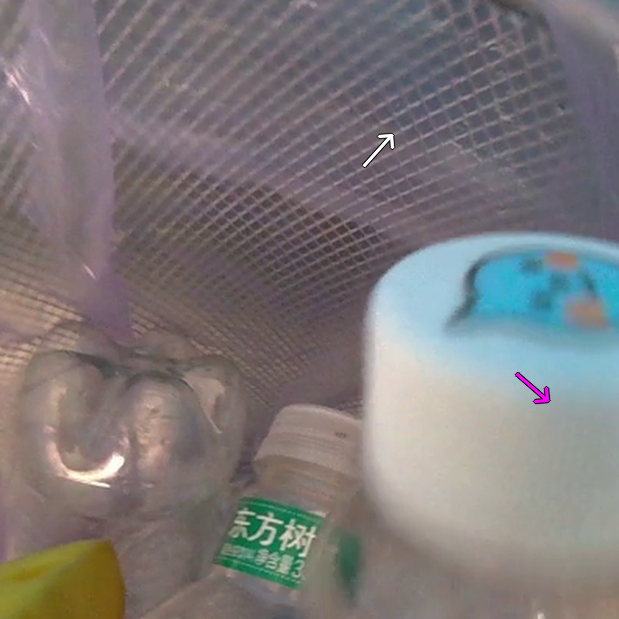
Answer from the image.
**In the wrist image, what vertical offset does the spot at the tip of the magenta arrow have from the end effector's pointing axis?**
That's 3.3 centimeters up, gripper frame.

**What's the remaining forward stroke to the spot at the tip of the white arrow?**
It's 5.3 centimeters.

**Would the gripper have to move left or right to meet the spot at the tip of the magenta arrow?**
Right.

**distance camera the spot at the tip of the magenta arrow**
It's 7.4 centimeters away.

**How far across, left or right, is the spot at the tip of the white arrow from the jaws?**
Best guess: 0.1 centimeters to the right.

